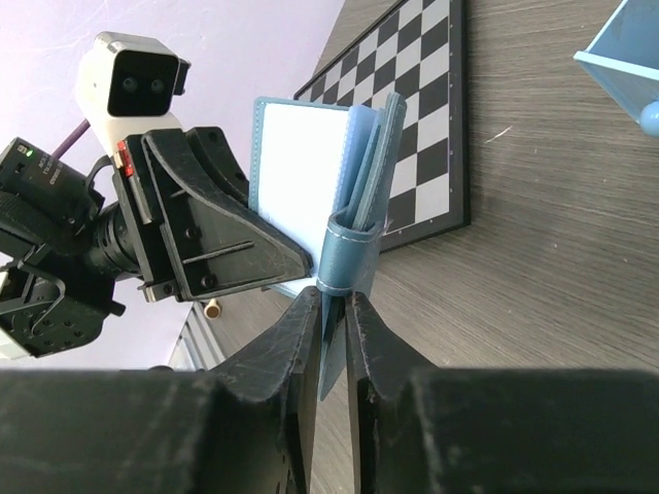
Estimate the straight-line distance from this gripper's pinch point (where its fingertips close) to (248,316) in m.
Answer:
0.499

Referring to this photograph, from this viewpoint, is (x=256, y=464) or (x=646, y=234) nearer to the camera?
(x=256, y=464)

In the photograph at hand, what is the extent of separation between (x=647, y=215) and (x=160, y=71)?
0.295 metres

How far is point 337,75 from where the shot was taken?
58.6 centimetres

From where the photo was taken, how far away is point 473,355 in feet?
1.032

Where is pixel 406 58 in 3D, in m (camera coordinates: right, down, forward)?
(0.080, -0.198, 0.464)

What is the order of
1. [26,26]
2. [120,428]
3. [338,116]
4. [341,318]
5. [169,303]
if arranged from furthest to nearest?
[169,303] > [26,26] > [338,116] > [341,318] > [120,428]

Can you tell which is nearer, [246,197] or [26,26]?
[246,197]

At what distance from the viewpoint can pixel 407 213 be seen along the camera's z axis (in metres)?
0.388

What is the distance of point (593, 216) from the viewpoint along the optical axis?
10.78 inches

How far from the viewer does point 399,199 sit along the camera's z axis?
1.321 feet

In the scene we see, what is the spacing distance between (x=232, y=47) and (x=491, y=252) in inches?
22.51

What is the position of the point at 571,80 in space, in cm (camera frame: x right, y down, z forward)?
(17.6, -12.1, 31.6)

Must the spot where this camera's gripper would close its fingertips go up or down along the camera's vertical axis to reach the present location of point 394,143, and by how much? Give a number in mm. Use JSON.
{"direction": "up", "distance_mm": 50}

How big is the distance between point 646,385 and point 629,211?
27.2cm

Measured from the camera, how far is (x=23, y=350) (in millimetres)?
342

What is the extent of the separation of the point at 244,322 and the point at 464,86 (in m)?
0.425

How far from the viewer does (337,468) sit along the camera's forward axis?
0.392 metres

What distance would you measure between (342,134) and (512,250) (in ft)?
0.578

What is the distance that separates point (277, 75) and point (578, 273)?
0.623 m

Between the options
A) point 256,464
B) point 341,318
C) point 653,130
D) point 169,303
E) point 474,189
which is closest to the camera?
point 256,464

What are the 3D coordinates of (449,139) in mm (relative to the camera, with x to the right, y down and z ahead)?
(101, -91, 373)

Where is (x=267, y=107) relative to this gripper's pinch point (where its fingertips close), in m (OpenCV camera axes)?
(-0.032, -0.087, 0.075)

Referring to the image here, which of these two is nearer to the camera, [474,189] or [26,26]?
[474,189]

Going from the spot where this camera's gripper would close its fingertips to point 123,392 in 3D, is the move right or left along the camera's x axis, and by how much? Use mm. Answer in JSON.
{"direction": "left", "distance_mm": 16}

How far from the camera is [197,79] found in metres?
0.704

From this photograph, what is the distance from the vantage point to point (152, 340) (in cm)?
81.6
